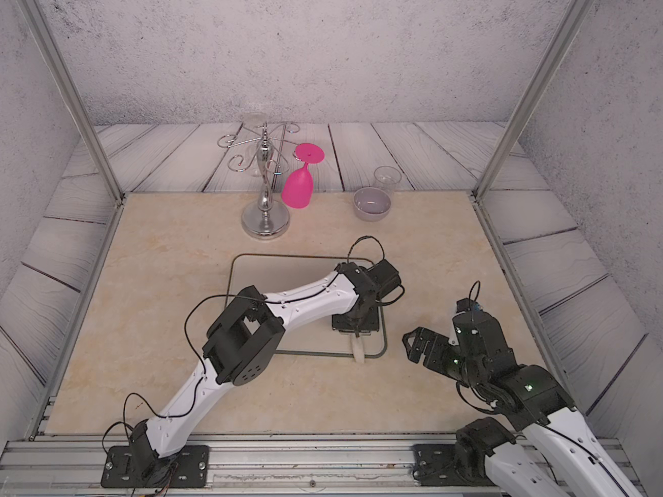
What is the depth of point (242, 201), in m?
1.22
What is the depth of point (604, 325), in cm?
81.3
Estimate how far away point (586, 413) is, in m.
0.85
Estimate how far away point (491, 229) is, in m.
1.20
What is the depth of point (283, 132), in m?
1.11
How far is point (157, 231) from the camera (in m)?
1.14
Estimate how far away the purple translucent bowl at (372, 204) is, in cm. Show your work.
Endpoints: (352, 204), (391, 204)
Actual size ≈ 11.4 cm
Size in the image = 391 − 352 = 39 px
Focal length ≈ 380 px
Depth = focal length × actual size ÷ size in the image = 380 × 11.4 ÷ 39 = 111.1 cm
